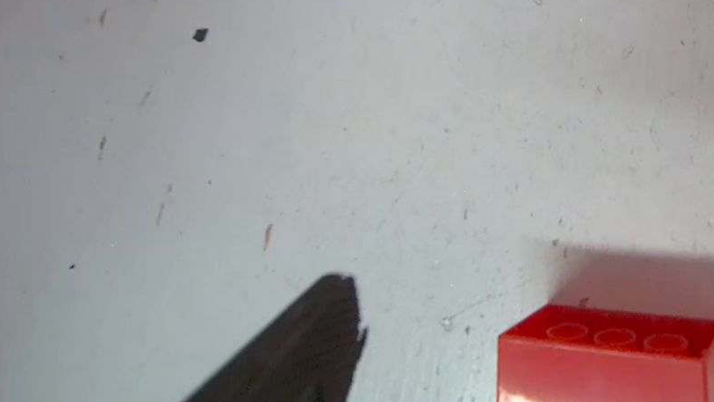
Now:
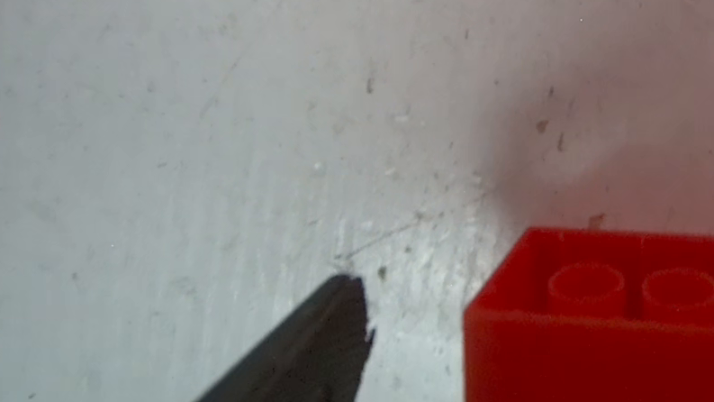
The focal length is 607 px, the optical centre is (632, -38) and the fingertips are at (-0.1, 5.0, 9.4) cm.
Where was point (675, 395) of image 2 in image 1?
[603, 388]
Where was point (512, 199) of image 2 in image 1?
[539, 287]
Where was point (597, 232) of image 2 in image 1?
[583, 308]
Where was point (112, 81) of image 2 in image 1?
[334, 209]
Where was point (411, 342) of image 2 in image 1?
[481, 376]
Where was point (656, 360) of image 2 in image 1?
[593, 368]
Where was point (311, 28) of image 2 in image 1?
[436, 180]
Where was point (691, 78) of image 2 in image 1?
[635, 216]
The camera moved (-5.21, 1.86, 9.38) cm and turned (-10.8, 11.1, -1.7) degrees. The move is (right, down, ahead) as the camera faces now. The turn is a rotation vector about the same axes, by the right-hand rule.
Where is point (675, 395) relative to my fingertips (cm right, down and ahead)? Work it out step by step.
Same point in image 1: (603, 388)
Lens distortion: small
With the camera's turn undone = (603, 388) rotated by (10.8, -11.1, 1.7) degrees = (481, 242)
Disparity in x = 481 - 675 = -194 px
Pixels from centre = 481 - 632 = -151 px
Depth = (focal length · move right - pixels from centre · move ahead) / disparity = (607 · (-5.21) - (-151) · 9.38) / (-194) = (-3162.47 - (-1416.38)) / (-194) = -1746.09 / (-194) = 9.0 cm
Right of the camera ≈ 0.7 cm
Down from the camera ≈ 6.0 cm
Offset = (right, down, depth) - fingertips = (0.7, 6.0, 9.0) - (-0.1, 5.0, 9.4) = (0.8, 1.0, -0.4) cm
Would the fingertips close on that exact spot? yes
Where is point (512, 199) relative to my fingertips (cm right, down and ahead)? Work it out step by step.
Same point in image 1: (539, 287)
Lens distortion: small
With the camera's turn undone = (539, 287) rotated by (10.8, -11.1, 1.7) degrees = (418, 159)
Disparity in x = 418 - 512 = -94 px
Pixels from centre = 418 - 632 = -214 px
Depth = (focal length · move right - pixels from centre · move ahead) / disparity = (607 · (-5.21) - (-214) · 9.38) / (-94) = (-3162.47 - (-2007.32)) / (-94) = -1155.15 / (-94) = 12.3 cm
Right of the camera ≈ -2.4 cm
Down from the camera ≈ 4.5 cm
Offset = (right, down, depth) - fingertips = (-2.4, 4.5, 12.3) - (-0.1, 5.0, 9.4) = (-2.3, -0.5, 2.9) cm
Would the fingertips close on that exact spot? no
